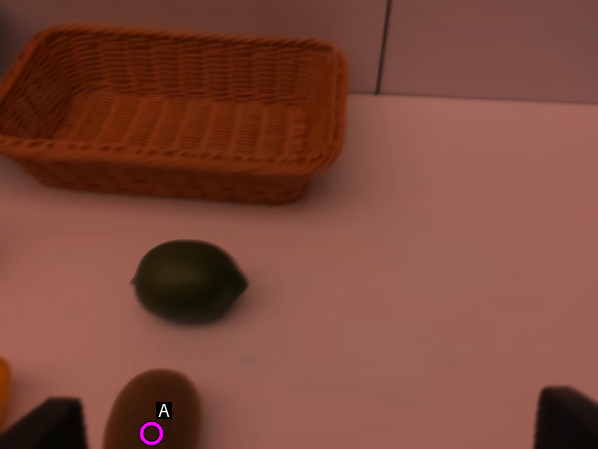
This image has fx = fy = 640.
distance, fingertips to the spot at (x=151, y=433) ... 26.6 centimeters.
